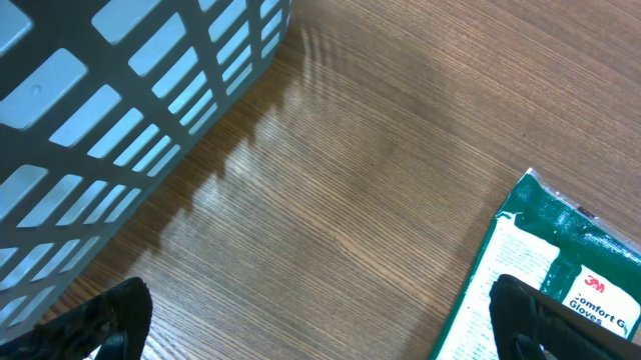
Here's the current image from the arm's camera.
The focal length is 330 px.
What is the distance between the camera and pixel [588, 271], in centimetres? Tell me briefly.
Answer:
In camera coordinates, pixel [588, 271] has a depth of 25.2cm.
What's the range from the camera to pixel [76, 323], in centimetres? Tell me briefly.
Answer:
The depth of pixel [76, 323] is 6.7cm.
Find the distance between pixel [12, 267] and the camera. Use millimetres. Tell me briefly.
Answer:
From the lens, pixel [12, 267] is about 142mm away.
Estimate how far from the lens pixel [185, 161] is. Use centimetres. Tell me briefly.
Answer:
The z-distance from the camera to pixel [185, 161] is 25.9cm.
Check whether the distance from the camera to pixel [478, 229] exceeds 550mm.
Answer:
no
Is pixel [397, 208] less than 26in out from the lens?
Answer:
yes
